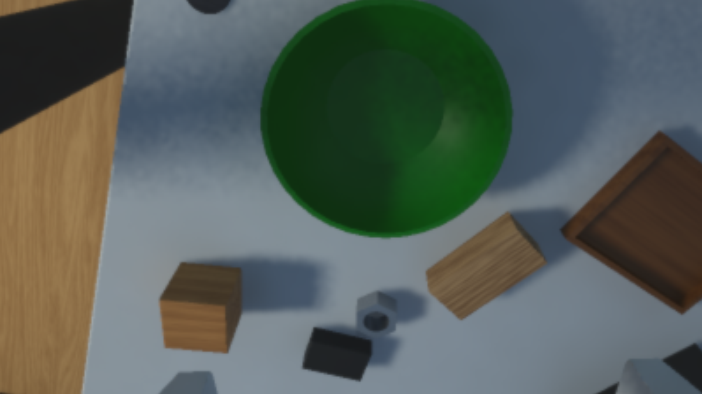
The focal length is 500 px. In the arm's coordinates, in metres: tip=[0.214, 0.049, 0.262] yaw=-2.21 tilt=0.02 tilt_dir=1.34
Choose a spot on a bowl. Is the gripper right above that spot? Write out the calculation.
Bowl: at (386, 116)
Going straight down, the gripper lands at: (396, 132)
Offset right in the picture: about -0.005 m
Offset up in the picture: about 0.009 m
Picture right, in the arm's axes = (cos(yaw), sin(yaw)) = (cos(-2.21), sin(-2.21)) = (-0.597, -0.803)
Picture up, in the arm's axes = (-sin(yaw), cos(yaw)) = (0.803, -0.597)
Move = offset right * picture right + offset up * picture up = -0.005 * (-0.597, -0.803) + 0.009 * (0.803, -0.597) = (0.010, -0.001) m
Target = tip + move = (0.214, 0.049) + (0.010, -0.001) = (0.224, 0.048) m
Distance to move = sqrt(0.010^2 + (-0.001)^2) = 0.010 m
Lined up (within 0.02 m)? 0.010 < 0.02, so yes
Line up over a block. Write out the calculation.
Block: at (484, 266)
Going straight down, the gripper lands at: (396, 132)
Offset right in the picture: about 0.050 m
Offset up in the picture: about -0.076 m
Picture right, in the arm's axes = (cos(yaw), sin(yaw)) = (cos(-2.21), sin(-2.21)) = (-0.597, -0.803)
Picture up, in the arm's axes = (-sin(yaw), cos(yaw)) = (0.803, -0.597)
Move = offset right * picture right + offset up * picture up = 0.050 * (-0.597, -0.803) + (-0.076) * (0.803, -0.597) = (-0.091, 0.005) m
Target = tip + move = (0.214, 0.049) + (-0.091, 0.005) = (0.123, 0.054) m
Distance to move = sqrt((-0.091)^2 + 0.005^2) = 0.091 m
Already lined up (within 0.02 m)? 0.091 >= 0.02, so no
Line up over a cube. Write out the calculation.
Cube: at (201, 308)
Going straight down, the gripper lands at: (396, 132)
Offset right in the picture: about -0.111 m
Offset up in the picture: about -0.091 m
Picture right, in the arm's axes = (cos(yaw), sin(yaw)) = (cos(-2.21), sin(-2.21)) = (-0.597, -0.803)
Picture up, in the arm's axes = (-sin(yaw), cos(yaw)) = (0.803, -0.597)
Move = offset right * picture right + offset up * picture up = -0.111 * (-0.597, -0.803) + (-0.091) * (0.803, -0.597) = (-0.007, 0.143) m
Target = tip + move = (0.214, 0.049) + (-0.007, 0.143) = (0.207, 0.192) m
Distance to move = sqrt((-0.007)^2 + 0.143^2) = 0.143 m
Already lined up (within 0.02 m)? 0.143 >= 0.02, so no
